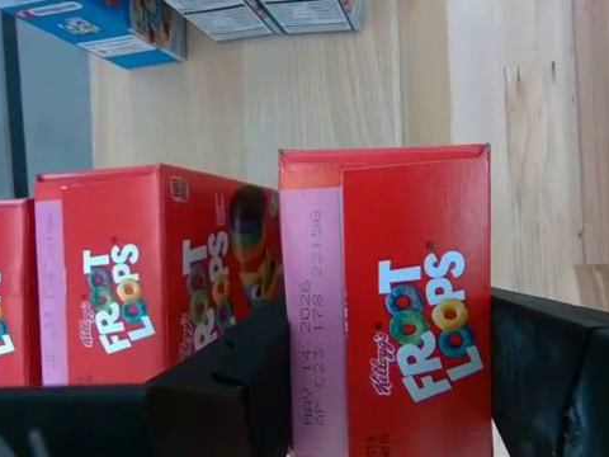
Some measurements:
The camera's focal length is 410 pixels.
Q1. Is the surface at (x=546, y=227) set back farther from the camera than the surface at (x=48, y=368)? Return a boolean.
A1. True

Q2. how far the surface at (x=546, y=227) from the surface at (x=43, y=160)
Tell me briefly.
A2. approx 69.0 in

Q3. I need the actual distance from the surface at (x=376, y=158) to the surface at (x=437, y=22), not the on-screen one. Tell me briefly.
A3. Close to 12.7 in.

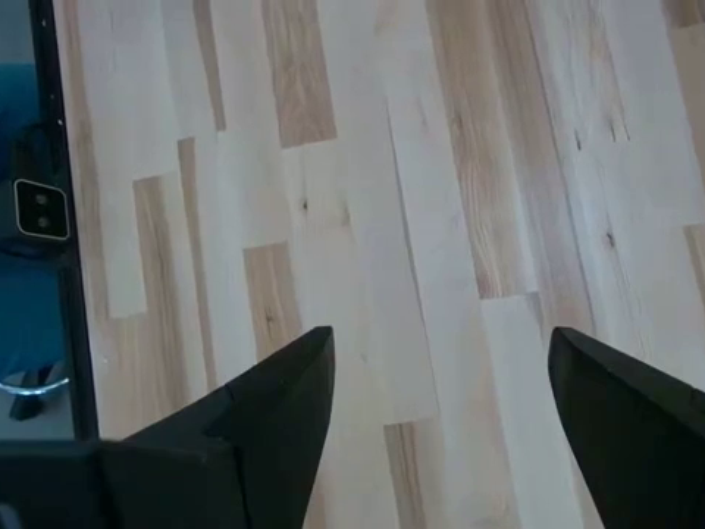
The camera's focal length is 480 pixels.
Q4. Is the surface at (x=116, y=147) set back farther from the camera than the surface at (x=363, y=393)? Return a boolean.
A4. True

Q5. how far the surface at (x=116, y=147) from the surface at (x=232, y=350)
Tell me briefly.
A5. approx 7.9 in

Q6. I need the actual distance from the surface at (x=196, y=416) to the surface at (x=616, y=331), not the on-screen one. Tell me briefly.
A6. Close to 13.2 in.

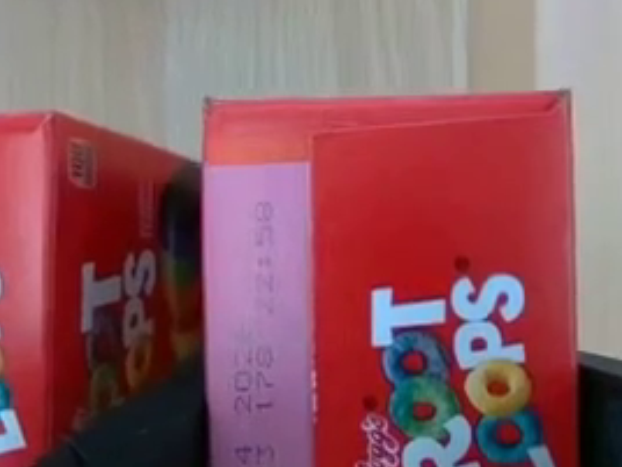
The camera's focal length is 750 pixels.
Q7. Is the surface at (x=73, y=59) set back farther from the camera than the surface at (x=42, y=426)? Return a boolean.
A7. True

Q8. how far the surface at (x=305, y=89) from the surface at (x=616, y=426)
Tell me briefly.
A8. approx 6.1 in

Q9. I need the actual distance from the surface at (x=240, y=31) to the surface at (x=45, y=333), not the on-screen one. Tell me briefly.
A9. Close to 5.6 in.

